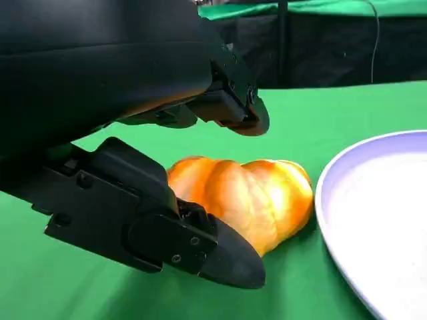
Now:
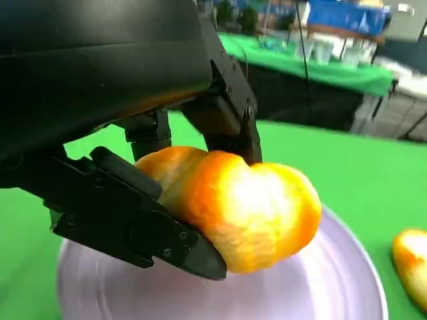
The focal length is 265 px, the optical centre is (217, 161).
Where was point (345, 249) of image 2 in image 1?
out of view
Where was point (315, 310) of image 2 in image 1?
out of view
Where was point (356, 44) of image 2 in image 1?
out of view
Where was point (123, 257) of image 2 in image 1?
on the gripper
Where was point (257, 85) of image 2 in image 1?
[393, 42]
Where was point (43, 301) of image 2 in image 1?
[310, 301]
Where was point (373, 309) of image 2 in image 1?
out of view
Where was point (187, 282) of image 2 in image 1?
out of view
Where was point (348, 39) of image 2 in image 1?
out of view
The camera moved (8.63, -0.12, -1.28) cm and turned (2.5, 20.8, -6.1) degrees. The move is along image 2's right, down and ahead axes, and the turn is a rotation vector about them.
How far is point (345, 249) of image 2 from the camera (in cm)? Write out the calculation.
In image 1: out of view, so can't triangulate
Depth by eye ≈ 18.8 cm
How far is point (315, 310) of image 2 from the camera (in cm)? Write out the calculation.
In image 1: out of view, so can't triangulate
Depth by eye ≈ 15.6 cm
